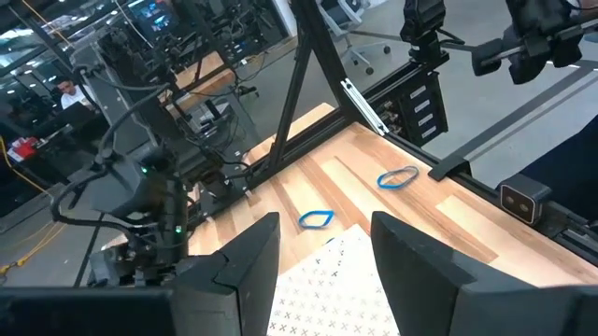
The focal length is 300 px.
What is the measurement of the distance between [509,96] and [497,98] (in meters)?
0.06

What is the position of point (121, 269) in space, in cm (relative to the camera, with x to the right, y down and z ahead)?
(-19.8, 10.9, 33.2)

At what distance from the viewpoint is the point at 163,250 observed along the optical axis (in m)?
0.37

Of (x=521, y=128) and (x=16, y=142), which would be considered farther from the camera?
(x=16, y=142)

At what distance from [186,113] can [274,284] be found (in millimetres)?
1960

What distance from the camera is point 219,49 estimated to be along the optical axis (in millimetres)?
2145

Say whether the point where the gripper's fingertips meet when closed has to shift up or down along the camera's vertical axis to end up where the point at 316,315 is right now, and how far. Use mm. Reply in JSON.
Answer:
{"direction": "down", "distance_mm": 179}

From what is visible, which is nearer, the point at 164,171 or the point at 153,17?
the point at 164,171

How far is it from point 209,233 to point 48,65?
469.7 cm

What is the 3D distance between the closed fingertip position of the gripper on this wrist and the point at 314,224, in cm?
44.6

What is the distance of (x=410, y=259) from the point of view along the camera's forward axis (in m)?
0.08

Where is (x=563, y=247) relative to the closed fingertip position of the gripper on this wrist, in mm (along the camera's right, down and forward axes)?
(288, 68, 229)

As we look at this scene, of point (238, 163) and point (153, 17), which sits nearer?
point (238, 163)

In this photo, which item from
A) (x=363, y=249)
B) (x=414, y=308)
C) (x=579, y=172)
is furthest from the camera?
(x=579, y=172)

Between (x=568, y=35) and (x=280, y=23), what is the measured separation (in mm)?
4548

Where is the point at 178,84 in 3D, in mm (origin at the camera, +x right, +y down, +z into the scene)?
(-816, -580, 2015)

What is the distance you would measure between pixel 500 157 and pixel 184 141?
5.160 ft

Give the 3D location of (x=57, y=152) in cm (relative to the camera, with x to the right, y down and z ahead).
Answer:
(-353.6, -27.0, 434.7)

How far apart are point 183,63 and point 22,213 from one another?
14.734 ft

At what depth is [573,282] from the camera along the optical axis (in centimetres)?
31.2

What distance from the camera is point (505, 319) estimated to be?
0.05 metres

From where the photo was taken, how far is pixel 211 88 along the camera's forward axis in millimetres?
1873

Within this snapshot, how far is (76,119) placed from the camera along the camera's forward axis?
163.09 inches

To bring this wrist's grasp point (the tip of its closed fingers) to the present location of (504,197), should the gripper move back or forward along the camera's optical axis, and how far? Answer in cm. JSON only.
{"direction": "forward", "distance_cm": 27.2}

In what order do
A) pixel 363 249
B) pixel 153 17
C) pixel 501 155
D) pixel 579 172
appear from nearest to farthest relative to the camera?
pixel 363 249, pixel 579 172, pixel 501 155, pixel 153 17

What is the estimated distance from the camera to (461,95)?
2.10 meters

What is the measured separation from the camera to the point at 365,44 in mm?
3581
